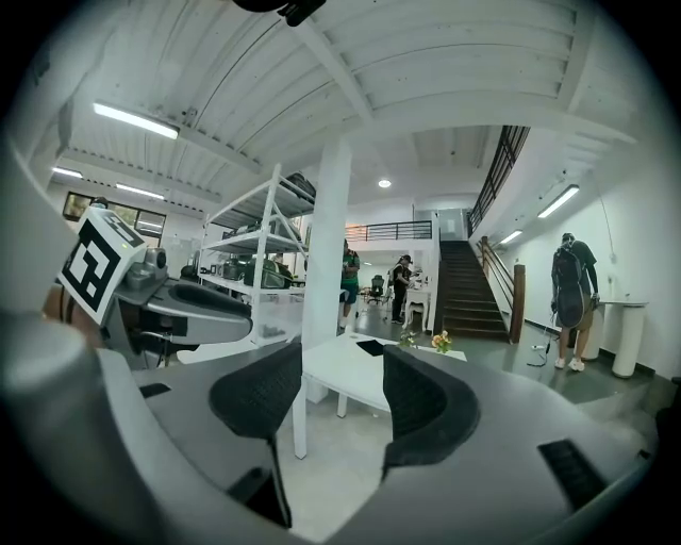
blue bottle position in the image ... not in the image
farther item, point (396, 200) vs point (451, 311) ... point (396, 200)
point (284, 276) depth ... 1.3 m
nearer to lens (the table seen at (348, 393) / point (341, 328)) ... the table seen at (348, 393)
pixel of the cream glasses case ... no cream glasses case in view
